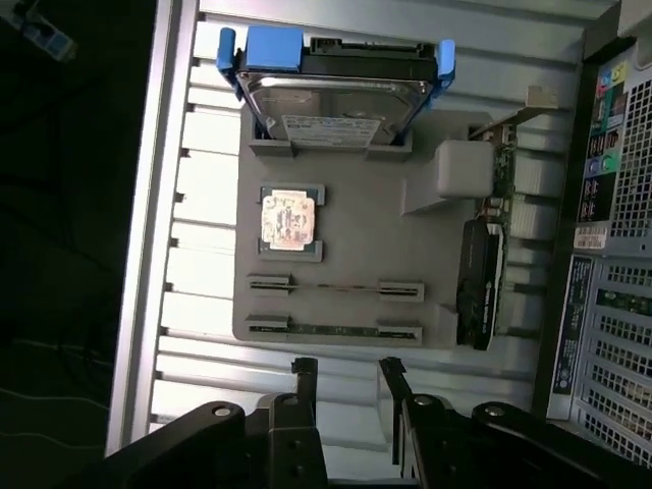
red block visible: false
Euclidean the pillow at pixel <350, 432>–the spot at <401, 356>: not in frame
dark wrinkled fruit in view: false
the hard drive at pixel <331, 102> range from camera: 0.221 m
